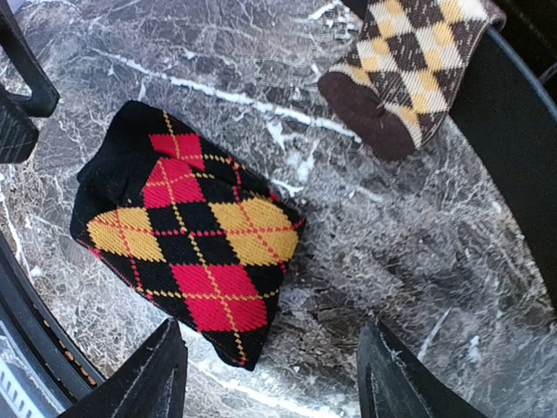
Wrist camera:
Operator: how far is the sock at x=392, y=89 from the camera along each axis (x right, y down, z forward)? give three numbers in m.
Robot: (0.078, -0.076, 0.170)
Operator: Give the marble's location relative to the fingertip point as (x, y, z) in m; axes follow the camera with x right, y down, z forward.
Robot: (0.085, -0.033, 0.068)
